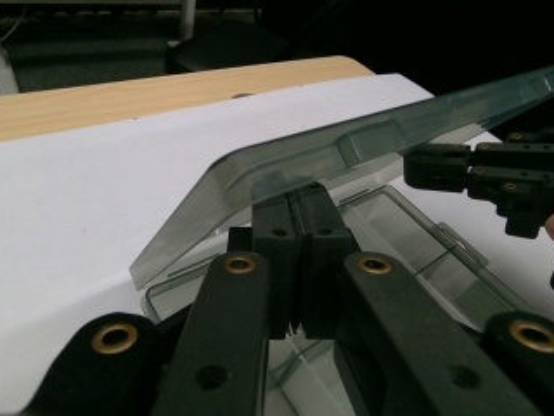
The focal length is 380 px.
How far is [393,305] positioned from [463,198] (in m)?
0.35

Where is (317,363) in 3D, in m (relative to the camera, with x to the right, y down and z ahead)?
(0.023, 0.090, 0.219)

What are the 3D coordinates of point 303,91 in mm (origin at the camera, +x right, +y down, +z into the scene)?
(31, -137, 440)

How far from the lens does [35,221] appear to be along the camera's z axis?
238 millimetres

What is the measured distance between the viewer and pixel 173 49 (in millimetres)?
907

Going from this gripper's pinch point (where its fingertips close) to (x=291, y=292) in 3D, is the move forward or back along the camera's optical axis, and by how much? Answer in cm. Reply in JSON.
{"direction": "back", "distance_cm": 2.9}

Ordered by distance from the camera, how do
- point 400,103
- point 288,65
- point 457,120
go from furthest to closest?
point 288,65 > point 400,103 > point 457,120

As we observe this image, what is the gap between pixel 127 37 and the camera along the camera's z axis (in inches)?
69.24

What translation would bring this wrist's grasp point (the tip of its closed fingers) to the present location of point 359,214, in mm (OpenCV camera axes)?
(50, -2, 142)

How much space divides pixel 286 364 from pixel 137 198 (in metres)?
0.17

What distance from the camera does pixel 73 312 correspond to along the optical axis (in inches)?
8.05

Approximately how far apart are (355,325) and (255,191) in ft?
0.12

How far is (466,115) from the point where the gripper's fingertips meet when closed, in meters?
0.08

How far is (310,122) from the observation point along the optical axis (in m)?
0.40

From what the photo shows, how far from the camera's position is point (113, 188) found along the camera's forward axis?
0.27 m

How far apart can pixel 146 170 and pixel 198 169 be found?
42mm

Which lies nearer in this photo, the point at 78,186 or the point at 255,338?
the point at 255,338

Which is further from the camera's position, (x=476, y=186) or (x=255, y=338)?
(x=476, y=186)

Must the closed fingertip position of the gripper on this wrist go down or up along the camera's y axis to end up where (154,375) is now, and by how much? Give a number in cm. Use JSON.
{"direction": "down", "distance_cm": 2.0}

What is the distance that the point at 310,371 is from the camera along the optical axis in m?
0.17

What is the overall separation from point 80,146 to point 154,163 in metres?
0.06

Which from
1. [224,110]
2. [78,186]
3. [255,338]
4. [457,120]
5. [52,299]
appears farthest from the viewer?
[224,110]

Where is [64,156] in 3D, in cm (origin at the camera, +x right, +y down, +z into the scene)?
(-16.6, -4.0, 28.4)

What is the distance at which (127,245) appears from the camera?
0.24 metres

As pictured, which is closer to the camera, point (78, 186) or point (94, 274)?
point (94, 274)

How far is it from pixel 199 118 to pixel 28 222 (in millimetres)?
179

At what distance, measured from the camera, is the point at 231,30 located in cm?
104.2
